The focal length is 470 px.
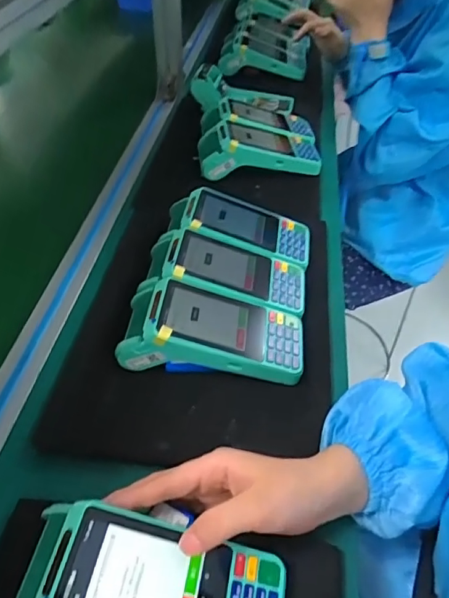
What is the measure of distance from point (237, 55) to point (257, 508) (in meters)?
0.747

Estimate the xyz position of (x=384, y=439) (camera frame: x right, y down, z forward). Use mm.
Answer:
(116, 102, 344)

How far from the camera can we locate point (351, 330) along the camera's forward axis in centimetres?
134.0

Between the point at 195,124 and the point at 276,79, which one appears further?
the point at 276,79

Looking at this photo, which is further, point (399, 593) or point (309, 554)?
point (399, 593)

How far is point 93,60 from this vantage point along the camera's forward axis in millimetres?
1085

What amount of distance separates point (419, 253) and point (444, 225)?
62mm

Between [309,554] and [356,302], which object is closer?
[309,554]

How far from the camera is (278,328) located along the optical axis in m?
0.452

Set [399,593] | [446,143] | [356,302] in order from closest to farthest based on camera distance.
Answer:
[399,593], [446,143], [356,302]

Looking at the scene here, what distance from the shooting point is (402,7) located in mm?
596

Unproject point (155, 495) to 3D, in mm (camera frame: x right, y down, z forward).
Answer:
(-47, 133, 319)

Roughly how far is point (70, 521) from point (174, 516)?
76 mm

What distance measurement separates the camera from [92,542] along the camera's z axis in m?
0.293

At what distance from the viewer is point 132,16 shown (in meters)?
0.905

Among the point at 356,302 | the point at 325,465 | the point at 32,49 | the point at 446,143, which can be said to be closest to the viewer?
the point at 325,465

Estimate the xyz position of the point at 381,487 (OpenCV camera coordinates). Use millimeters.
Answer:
(113, 136, 340)

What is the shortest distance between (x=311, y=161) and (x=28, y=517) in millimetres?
530

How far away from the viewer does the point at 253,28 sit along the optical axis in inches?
33.09

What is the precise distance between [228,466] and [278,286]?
8.52 inches

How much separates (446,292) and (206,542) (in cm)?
147.1

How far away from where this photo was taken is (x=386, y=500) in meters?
0.345

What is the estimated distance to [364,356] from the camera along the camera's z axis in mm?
1344
